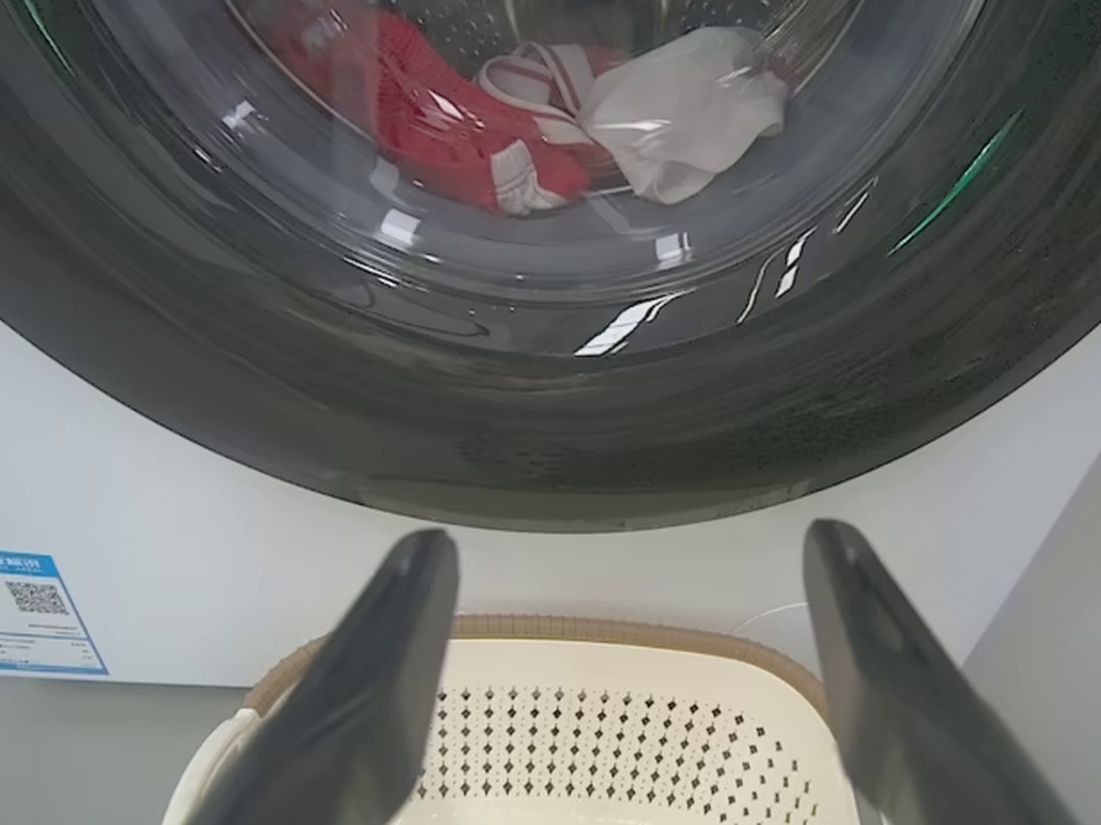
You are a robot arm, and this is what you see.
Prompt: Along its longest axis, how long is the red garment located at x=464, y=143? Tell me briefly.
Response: 14.4cm.

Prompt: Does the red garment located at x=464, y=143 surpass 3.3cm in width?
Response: yes

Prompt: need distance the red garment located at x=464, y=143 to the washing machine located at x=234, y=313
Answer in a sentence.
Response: That's roughly 13.5cm.

